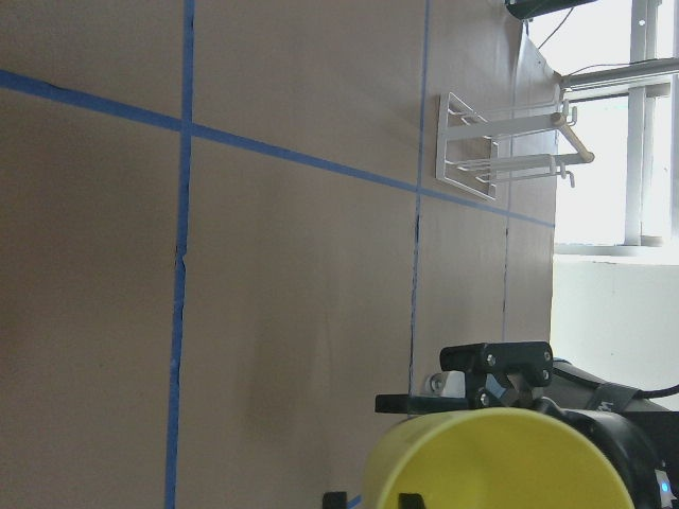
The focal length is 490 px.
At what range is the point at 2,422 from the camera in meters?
0.290

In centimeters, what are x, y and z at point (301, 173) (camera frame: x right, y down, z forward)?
(-3.9, -8.5, 49.8)

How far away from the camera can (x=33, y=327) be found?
30.3 cm

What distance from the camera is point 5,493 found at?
11.52 inches

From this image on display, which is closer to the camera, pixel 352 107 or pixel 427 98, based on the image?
pixel 352 107

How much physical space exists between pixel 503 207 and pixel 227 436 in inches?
29.84

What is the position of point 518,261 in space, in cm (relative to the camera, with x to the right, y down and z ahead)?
(39.5, 0.9, 109.3)

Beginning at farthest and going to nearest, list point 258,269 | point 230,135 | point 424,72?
point 424,72, point 258,269, point 230,135

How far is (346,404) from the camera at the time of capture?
0.578 meters

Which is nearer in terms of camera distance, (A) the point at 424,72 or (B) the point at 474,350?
(B) the point at 474,350

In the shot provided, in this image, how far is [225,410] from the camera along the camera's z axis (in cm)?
42.9

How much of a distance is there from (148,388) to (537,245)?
1.065m

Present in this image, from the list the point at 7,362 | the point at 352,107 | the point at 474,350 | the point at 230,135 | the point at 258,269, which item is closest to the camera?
the point at 7,362

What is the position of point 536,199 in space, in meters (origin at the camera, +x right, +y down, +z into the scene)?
(0.474, -0.139, 1.193)

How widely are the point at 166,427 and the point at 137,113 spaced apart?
23.6 cm

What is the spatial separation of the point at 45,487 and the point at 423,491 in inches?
9.39

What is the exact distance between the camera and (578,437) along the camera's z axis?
22.0 centimetres

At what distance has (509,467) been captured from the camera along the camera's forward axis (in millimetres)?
249

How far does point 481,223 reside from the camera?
0.901 m

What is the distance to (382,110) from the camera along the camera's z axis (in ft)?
2.019

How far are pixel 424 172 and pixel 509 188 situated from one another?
0.389 meters

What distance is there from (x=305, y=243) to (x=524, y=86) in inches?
31.77

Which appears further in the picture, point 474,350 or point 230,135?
point 230,135
